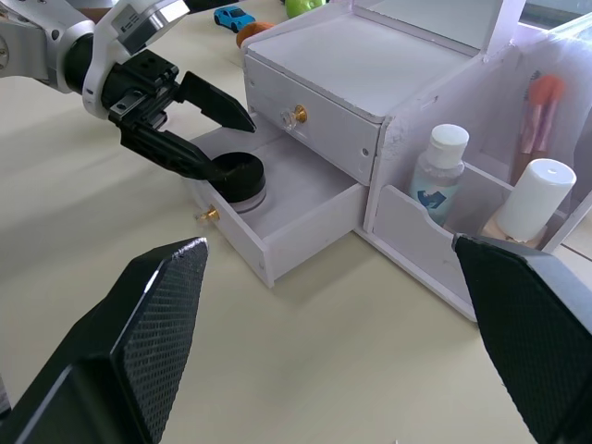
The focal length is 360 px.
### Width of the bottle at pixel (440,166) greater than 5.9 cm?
No

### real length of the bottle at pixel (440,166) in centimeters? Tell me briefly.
5.7 cm, roughly.

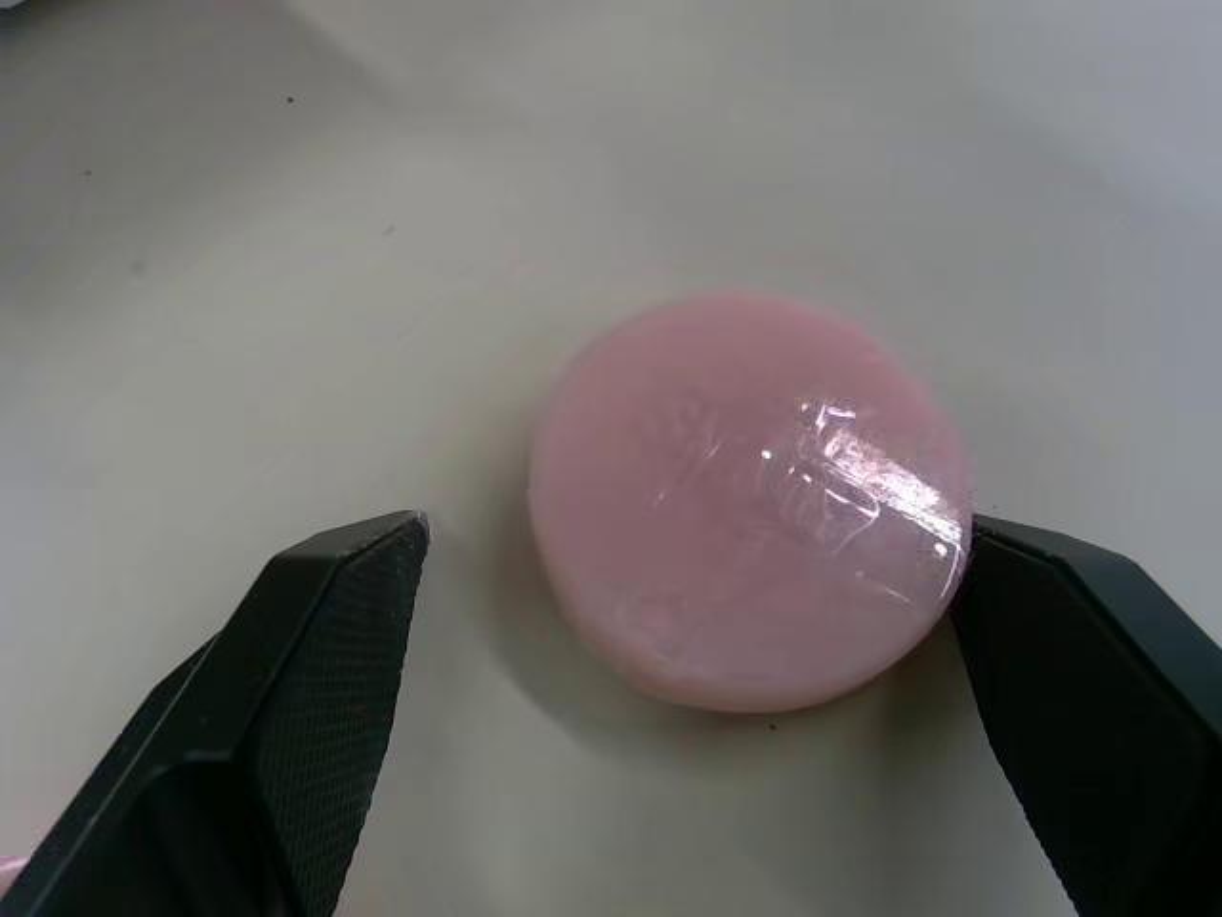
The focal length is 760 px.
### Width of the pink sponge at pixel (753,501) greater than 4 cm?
Yes

